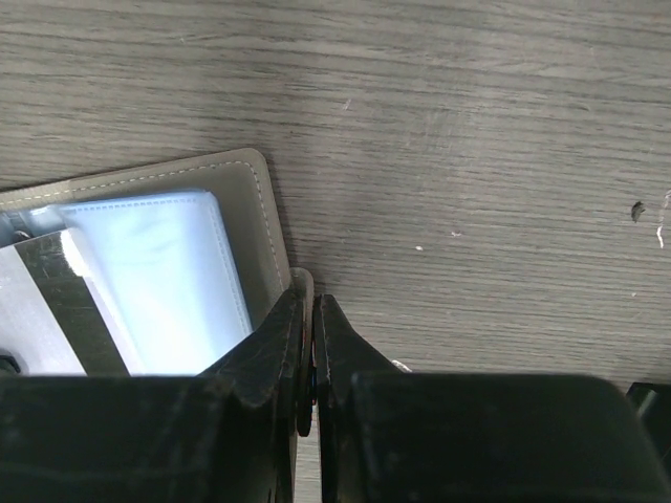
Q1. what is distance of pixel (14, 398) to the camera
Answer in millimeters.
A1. 33 millimeters

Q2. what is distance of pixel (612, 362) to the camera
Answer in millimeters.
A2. 177 millimeters

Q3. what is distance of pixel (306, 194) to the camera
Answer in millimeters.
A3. 138 millimeters

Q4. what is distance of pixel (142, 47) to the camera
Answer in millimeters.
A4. 116 millimeters

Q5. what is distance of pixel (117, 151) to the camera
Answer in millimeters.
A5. 129 millimeters

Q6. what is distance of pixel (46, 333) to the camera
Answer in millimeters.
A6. 146 millimeters

